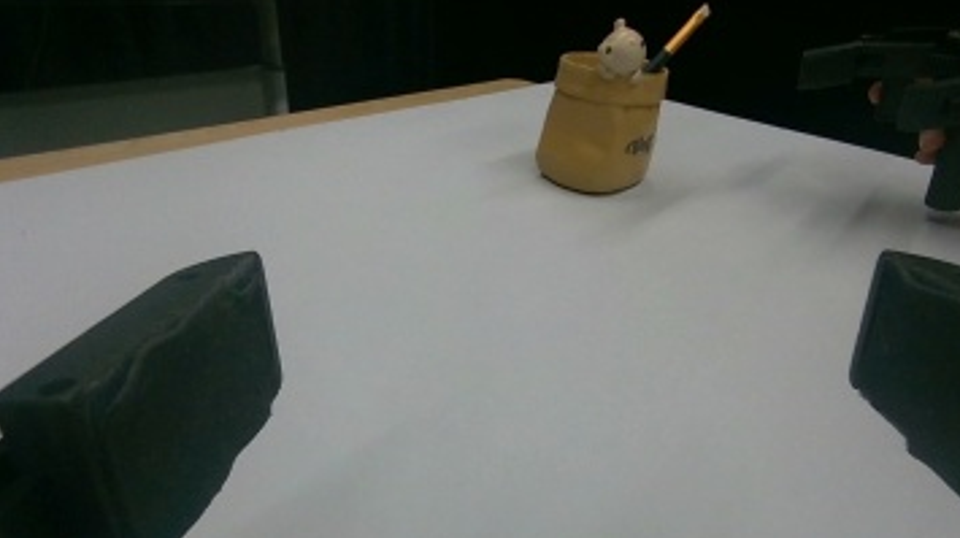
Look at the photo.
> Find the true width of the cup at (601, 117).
My estimate is 7.3 cm.
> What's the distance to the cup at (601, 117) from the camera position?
Roughly 36.4 cm.
